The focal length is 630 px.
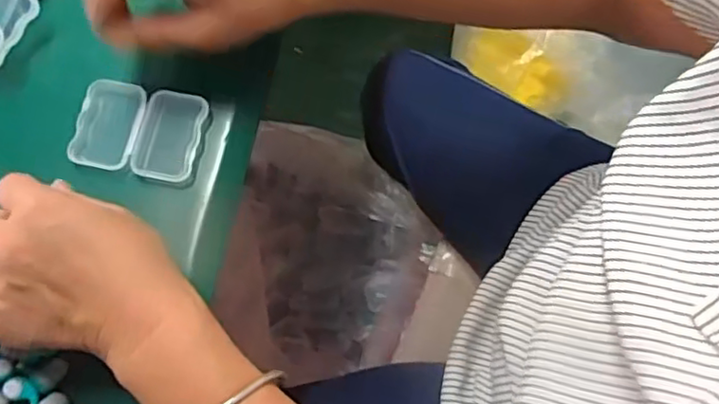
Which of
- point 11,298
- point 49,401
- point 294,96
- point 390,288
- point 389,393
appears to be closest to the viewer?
point 11,298

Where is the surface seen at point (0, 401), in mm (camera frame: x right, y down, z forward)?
(-185, 103, 313)

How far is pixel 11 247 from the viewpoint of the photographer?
0.276 metres

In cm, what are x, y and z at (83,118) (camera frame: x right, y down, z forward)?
(-16.8, -5.0, 37.9)

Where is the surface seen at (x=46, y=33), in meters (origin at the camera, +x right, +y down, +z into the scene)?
(-0.208, -0.111, 0.415)

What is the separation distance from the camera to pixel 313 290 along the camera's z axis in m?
0.726

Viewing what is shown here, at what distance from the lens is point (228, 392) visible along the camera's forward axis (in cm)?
27.6

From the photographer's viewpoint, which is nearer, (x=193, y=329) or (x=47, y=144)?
(x=193, y=329)

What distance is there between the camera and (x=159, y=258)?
30.4cm

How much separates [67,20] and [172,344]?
0.846 ft

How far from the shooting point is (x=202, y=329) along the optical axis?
0.291m

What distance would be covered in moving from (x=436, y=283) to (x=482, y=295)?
11.5cm

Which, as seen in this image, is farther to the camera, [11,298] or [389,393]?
[389,393]

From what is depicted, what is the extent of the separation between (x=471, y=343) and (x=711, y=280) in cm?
22.5

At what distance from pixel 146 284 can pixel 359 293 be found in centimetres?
45.5

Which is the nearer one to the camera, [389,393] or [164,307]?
[164,307]

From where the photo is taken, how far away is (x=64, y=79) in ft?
1.389

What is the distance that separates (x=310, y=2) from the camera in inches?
14.05

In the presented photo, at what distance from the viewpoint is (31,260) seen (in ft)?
0.921

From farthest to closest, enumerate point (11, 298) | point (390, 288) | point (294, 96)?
1. point (294, 96)
2. point (390, 288)
3. point (11, 298)

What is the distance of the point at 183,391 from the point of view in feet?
0.897

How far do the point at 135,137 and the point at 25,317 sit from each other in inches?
5.20

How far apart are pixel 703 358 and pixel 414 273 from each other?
408 mm
